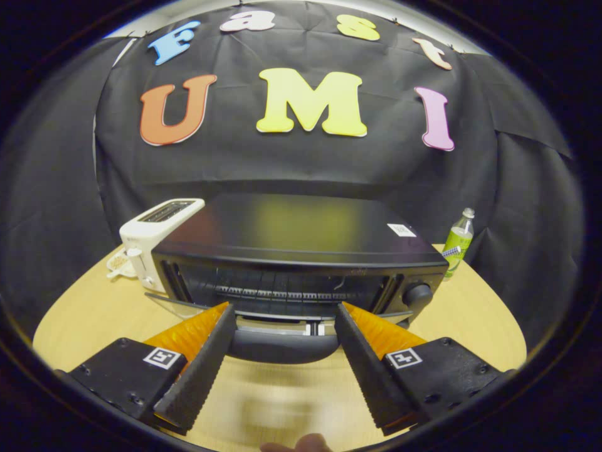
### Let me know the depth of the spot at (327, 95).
52.9cm or so.

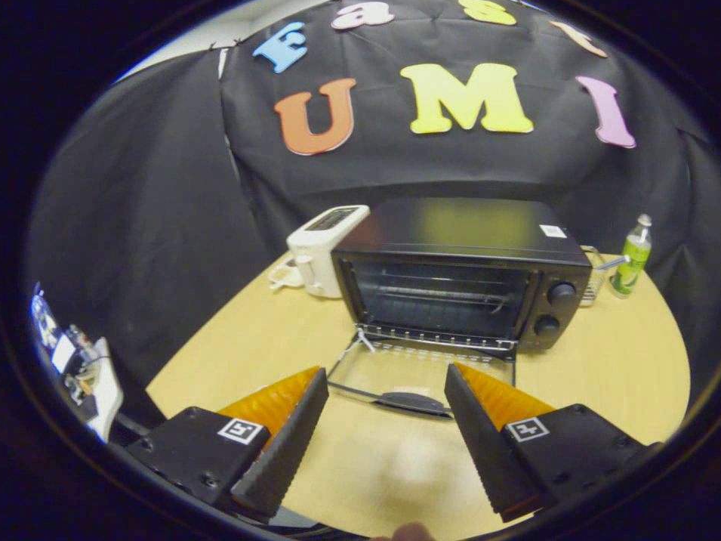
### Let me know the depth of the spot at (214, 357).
41.3cm or so.

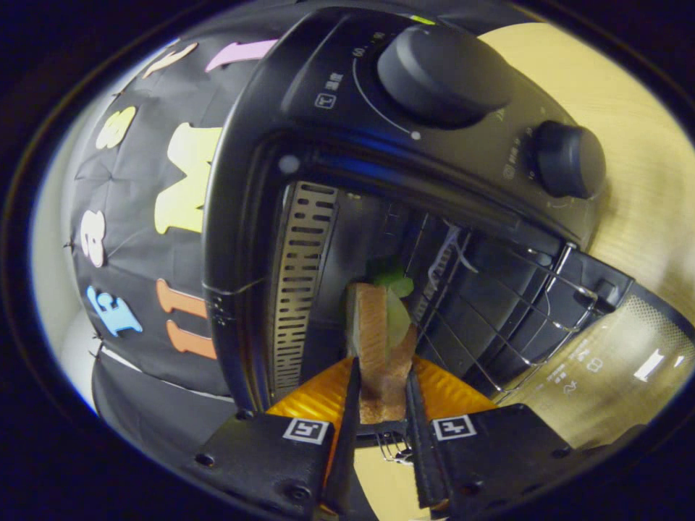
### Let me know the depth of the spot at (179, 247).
54.7cm or so.

